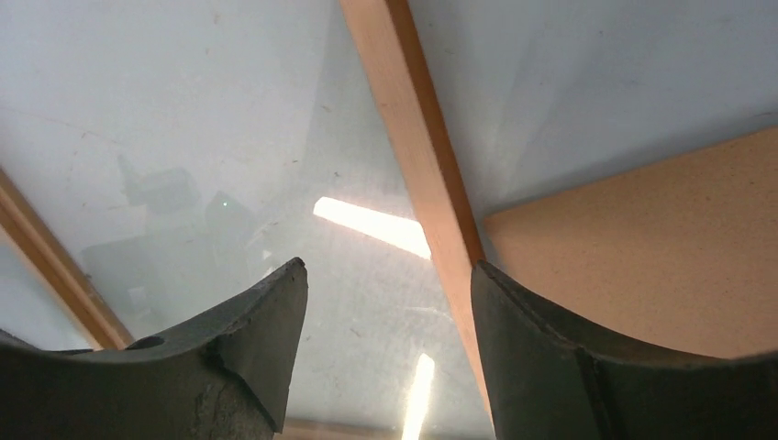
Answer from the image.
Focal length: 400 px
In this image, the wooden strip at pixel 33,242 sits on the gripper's left.
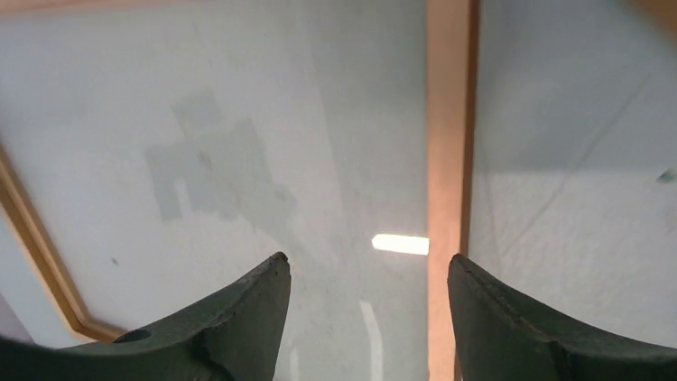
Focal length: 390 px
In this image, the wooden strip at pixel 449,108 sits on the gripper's right.
